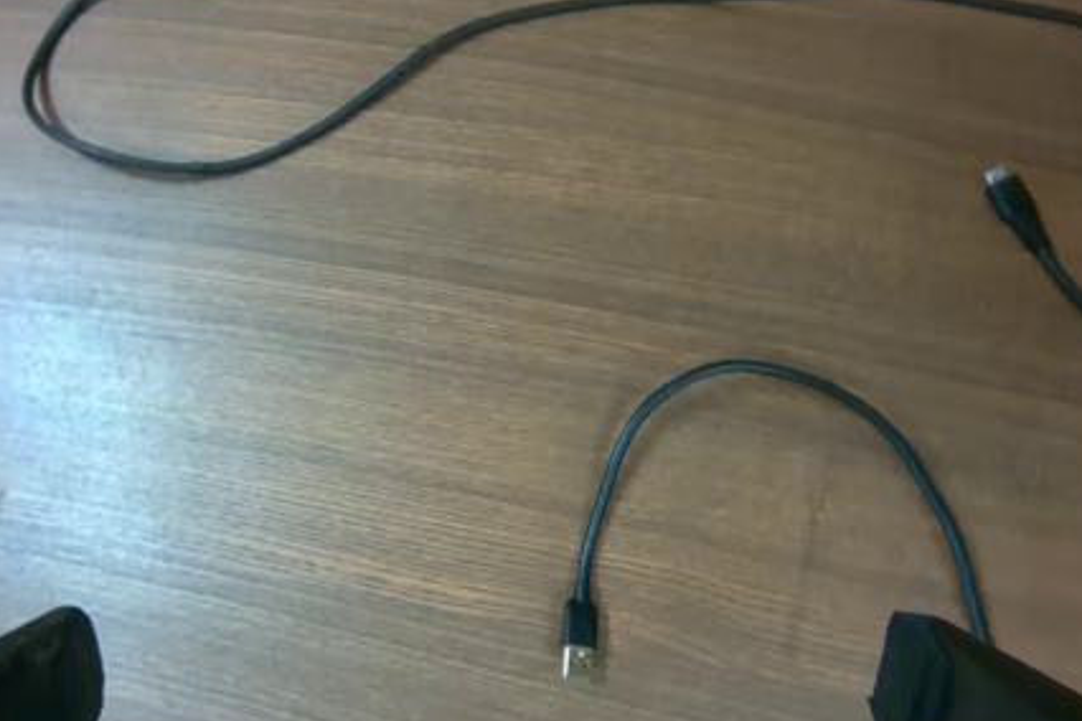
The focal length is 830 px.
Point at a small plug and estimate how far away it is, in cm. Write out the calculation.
Position in the image: (577, 608)
Edge pixels: (580, 602), (580, 679)
Size in the image = 679 - 602 = 77 px
Actual size ≈ 3.3 cm
Depth = focal length × actual size / size in the image = 830 × 3.3 / 77 = 35.6 cm
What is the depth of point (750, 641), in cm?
35.1
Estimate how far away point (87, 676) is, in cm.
9.3
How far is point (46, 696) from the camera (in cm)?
8.4
